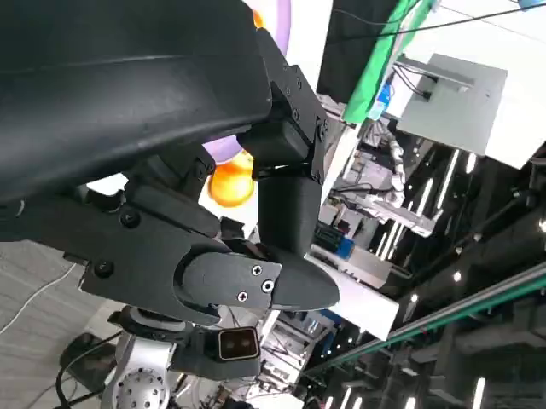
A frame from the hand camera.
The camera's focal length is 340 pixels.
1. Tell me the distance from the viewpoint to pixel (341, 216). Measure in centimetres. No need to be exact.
I'd say 488 centimetres.
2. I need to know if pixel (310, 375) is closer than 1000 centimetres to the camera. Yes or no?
Yes.
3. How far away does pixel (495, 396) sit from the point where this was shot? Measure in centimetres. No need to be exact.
Roughly 283 centimetres.
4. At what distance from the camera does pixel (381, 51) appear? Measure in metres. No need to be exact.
Roughly 0.88 metres.
